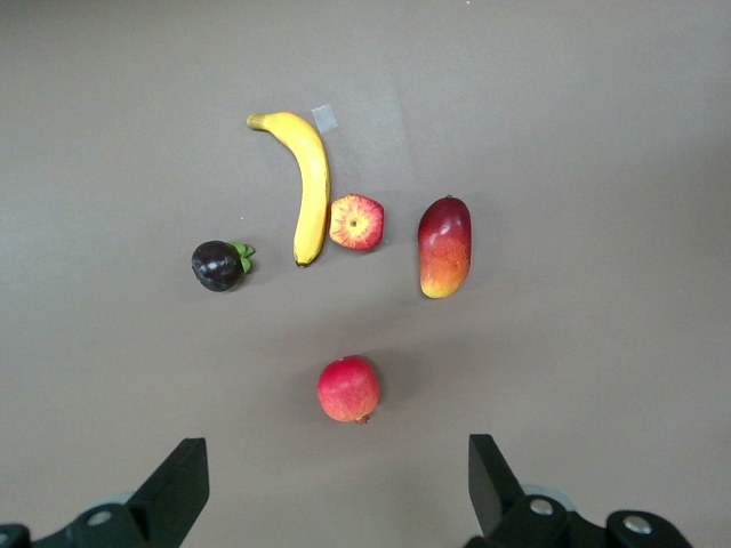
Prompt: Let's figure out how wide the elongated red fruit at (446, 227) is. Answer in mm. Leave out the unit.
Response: 61

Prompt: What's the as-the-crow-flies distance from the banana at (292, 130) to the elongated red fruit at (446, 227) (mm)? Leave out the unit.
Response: 212

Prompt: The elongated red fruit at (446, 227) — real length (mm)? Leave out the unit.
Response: 117

